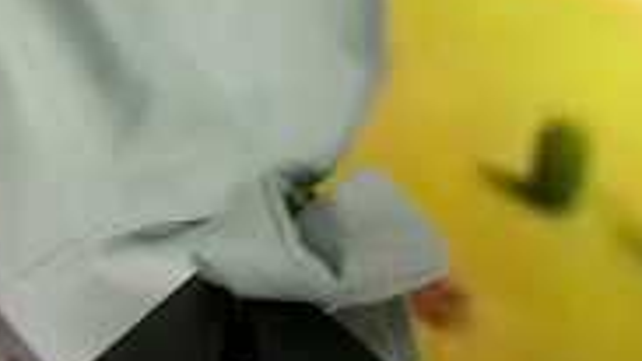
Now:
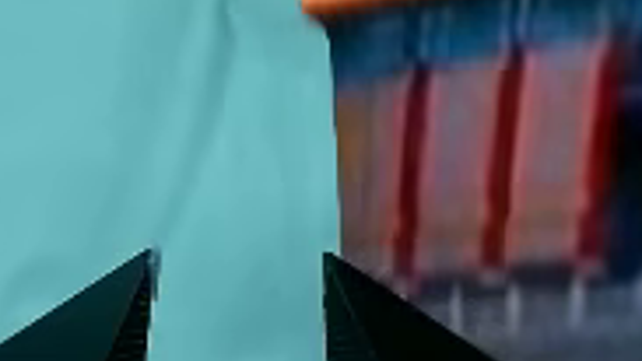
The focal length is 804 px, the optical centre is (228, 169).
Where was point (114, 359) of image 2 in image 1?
on the gripper
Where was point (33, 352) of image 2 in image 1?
on the gripper
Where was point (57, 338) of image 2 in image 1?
on the gripper
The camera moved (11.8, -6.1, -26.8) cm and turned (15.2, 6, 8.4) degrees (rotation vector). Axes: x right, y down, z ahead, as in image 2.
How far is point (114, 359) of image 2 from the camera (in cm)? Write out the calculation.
Match in image 1: it moves with the camera, so can't triangulate
Depth ≈ 15.6 cm
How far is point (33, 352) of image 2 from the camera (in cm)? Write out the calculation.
Match in image 1: it moves with the camera, so can't triangulate
Depth ≈ 13.8 cm
